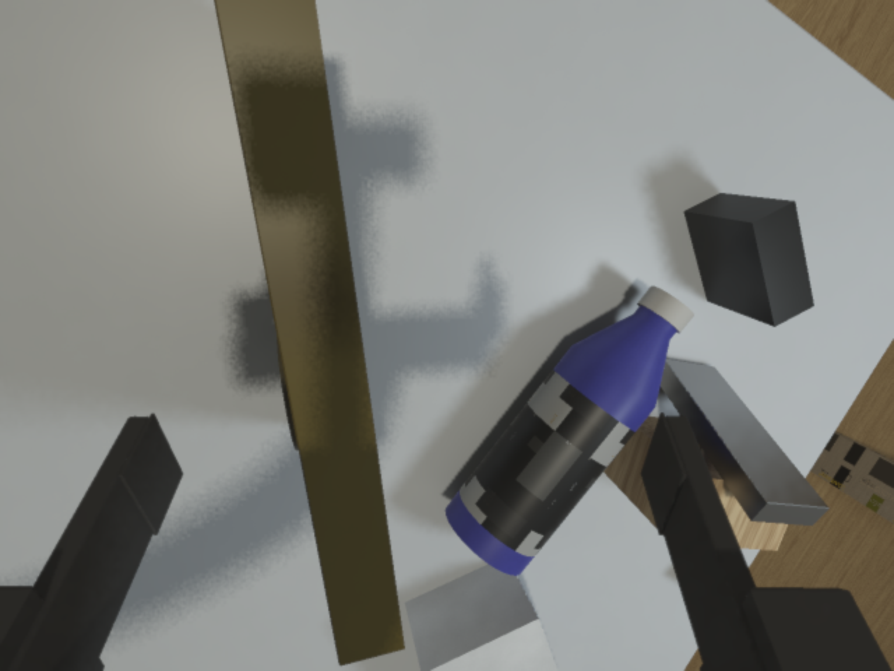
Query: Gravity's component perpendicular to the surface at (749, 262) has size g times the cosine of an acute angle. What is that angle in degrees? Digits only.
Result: 90
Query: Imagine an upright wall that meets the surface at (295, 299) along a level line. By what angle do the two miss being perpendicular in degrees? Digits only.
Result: 0
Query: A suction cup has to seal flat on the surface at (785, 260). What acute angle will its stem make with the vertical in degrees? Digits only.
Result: 0
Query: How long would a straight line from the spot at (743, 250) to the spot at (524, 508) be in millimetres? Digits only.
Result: 189
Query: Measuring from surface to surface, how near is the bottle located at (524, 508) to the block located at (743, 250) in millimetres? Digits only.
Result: 32
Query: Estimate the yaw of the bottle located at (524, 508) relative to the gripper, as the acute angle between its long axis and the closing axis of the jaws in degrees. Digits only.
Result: 52
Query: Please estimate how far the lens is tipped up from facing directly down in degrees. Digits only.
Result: 22
